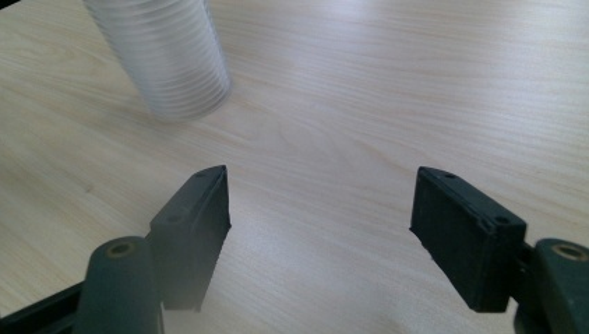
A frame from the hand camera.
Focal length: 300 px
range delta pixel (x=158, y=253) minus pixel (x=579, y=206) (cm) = -9
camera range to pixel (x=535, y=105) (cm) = 20
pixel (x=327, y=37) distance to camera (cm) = 28
